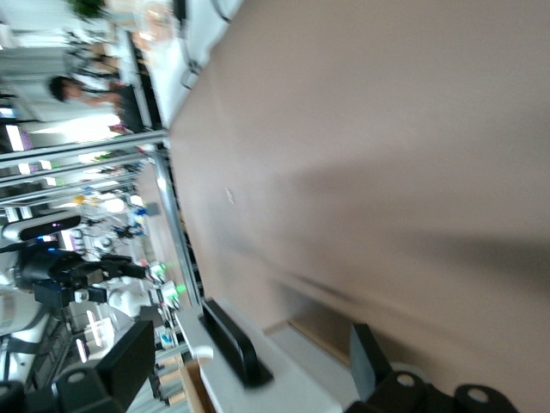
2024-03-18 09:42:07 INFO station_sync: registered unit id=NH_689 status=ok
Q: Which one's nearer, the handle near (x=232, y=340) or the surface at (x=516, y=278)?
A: surface at (x=516, y=278)
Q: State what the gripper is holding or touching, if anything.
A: The gripper doesn't appear to be holding anything; its black fingers are apart.
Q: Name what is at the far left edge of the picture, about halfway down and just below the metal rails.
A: It is part of a white and black robot arm.
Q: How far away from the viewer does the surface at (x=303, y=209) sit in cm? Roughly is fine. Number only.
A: 45
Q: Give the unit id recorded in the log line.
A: NH_689
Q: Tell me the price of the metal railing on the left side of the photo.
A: Can't tell the price from the photo.
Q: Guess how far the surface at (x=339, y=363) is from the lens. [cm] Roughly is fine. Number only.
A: 45
